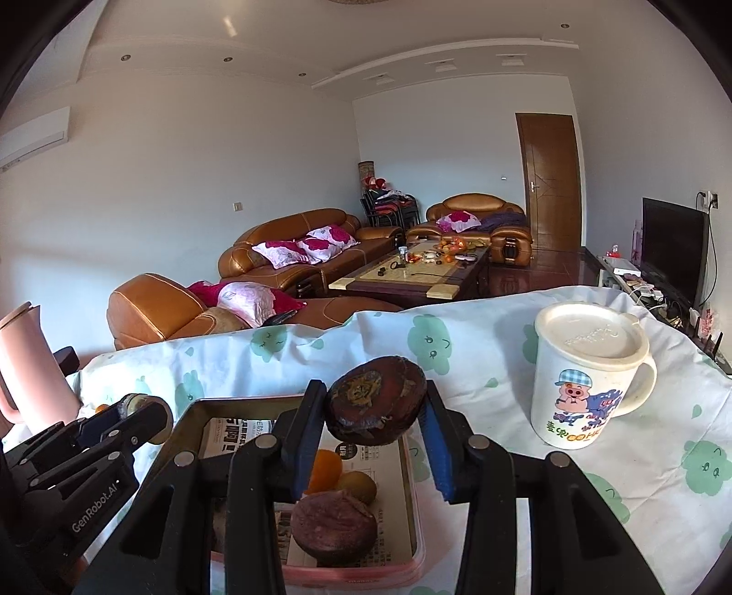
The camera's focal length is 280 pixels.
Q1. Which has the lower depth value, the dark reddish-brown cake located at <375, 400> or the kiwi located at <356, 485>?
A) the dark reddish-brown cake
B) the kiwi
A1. A) the dark reddish-brown cake

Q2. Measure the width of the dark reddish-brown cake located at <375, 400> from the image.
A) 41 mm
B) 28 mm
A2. A) 41 mm

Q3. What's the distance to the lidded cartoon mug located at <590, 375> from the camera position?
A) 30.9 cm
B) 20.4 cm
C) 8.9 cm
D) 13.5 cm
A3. D) 13.5 cm

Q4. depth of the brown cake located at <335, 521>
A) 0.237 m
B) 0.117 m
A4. B) 0.117 m

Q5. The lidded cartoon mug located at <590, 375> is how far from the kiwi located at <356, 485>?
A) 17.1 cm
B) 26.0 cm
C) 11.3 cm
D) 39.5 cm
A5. A) 17.1 cm

